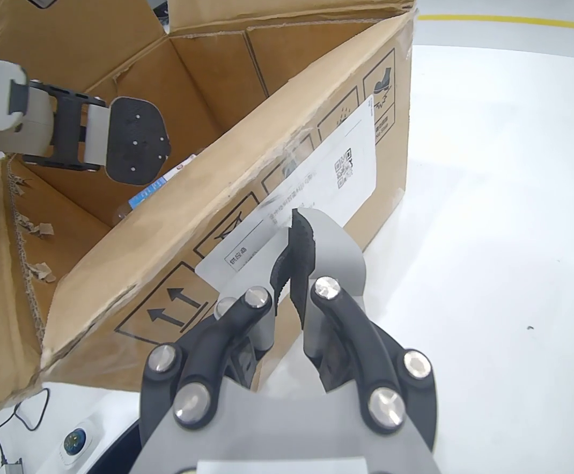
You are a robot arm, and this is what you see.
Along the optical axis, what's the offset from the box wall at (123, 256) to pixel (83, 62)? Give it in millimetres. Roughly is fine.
156 millimeters
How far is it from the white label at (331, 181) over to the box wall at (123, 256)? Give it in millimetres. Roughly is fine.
107 millimeters
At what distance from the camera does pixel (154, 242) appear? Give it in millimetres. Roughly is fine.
102 millimeters
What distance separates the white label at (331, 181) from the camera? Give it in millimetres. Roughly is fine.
144 millimeters
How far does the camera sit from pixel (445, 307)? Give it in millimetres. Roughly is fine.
192 millimeters
